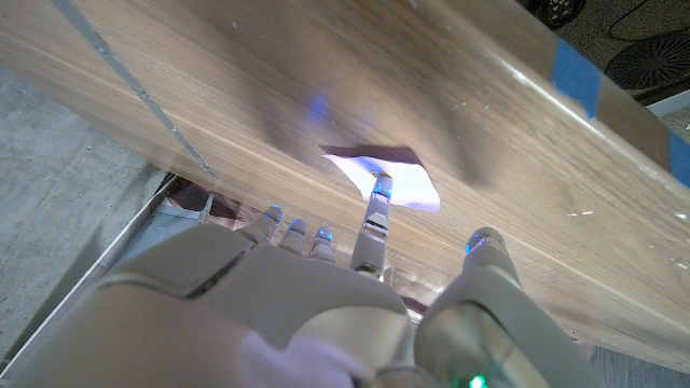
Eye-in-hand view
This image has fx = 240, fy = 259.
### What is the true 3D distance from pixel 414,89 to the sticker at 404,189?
10.1 cm

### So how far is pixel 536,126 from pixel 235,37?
13.7 cm

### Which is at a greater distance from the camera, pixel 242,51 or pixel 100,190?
pixel 100,190

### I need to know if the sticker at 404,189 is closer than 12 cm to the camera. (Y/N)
N

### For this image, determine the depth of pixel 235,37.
11.2 cm

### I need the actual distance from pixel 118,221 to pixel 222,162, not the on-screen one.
53.3 cm

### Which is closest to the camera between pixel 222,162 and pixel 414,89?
pixel 414,89

